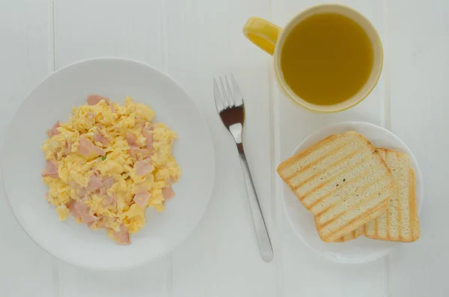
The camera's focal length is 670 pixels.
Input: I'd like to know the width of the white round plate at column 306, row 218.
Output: 0.142 metres
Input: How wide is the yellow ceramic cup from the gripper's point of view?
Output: 0.094 metres
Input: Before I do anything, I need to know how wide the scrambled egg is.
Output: 0.133 metres
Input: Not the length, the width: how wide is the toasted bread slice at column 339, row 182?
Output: 0.108 metres
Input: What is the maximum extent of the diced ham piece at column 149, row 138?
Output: 0.029 metres
